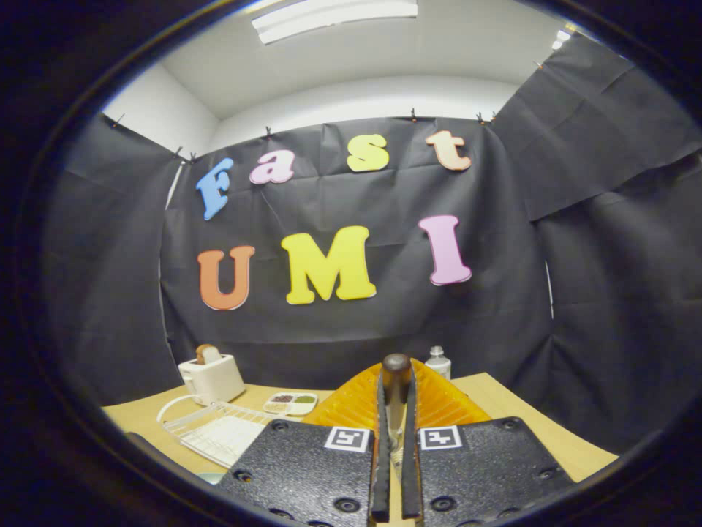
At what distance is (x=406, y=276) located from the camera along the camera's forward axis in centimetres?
85.6

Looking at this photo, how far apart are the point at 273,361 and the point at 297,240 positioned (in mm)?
564

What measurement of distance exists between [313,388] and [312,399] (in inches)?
6.66

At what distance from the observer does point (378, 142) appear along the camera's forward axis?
1.032 meters

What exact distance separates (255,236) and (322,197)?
1.133 feet

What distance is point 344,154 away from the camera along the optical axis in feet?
3.365

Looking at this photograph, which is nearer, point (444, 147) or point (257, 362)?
point (257, 362)

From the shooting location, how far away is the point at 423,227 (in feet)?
2.921

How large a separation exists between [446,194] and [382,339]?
735 millimetres

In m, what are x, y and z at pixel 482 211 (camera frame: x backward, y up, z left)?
(-0.869, 0.264, -0.552)

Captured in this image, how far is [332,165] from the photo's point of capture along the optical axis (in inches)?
39.89

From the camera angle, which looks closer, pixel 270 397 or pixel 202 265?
pixel 270 397

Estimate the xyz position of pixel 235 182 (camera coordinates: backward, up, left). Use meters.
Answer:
(-1.037, 0.466, 0.614)

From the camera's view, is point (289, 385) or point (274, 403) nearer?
point (274, 403)

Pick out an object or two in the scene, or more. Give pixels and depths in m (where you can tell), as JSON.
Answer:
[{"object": "small divided tray", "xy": [290, 402], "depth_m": 0.599}, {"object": "white wire dish rack", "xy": [214, 432]}, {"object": "white toaster", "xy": [213, 377]}, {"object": "small white bottle", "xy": [438, 361], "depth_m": 0.467}, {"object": "orange basket", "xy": [434, 402]}, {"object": "spoon", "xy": [395, 380]}]

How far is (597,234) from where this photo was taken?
43.9 cm

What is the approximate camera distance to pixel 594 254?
0.458 metres

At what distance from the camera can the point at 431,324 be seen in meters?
0.801
